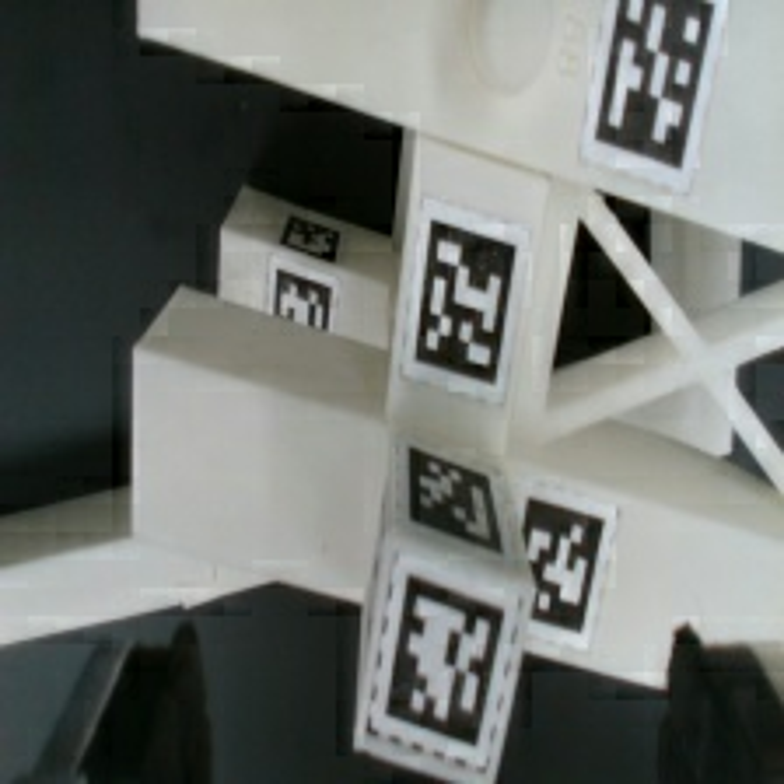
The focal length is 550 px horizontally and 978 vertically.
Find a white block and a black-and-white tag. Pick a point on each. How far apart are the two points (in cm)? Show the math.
White block: at (260, 442), depth ≈ 13.0 cm
Black-and-white tag: at (656, 61), depth ≈ 11.4 cm
Difference in the image plane ≈ 9.6 cm
Depth difference = 13.0 − 11.4 = 1.6 cm
Distance = √(difference in the image plane² + depth difference²) = √(9.6² + 1.6²) = 9.7 cm
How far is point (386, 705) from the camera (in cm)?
11.1
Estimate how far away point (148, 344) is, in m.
0.129
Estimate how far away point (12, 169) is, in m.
0.215
